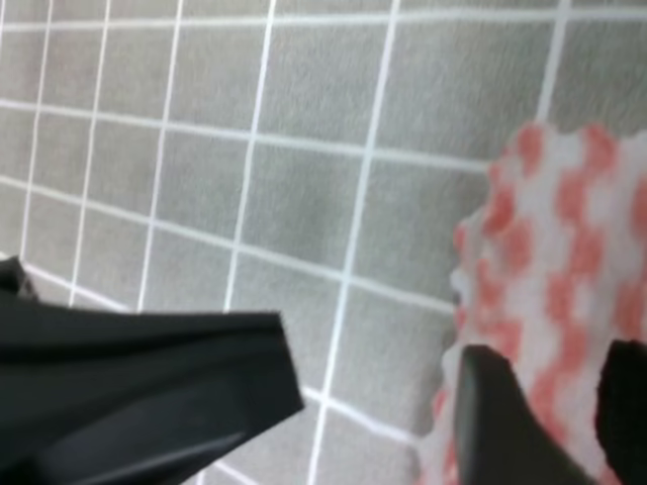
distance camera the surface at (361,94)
approx. 18.5 cm
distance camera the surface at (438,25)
approx. 17.0 cm
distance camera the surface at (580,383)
approx. 14.0 cm
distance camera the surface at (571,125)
approx. 14.8 cm
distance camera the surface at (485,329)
approx. 15.6 cm
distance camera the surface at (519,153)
approx. 15.6 cm
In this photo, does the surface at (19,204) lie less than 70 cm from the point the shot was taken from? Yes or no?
yes
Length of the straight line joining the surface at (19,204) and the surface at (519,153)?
approx. 25.3 cm
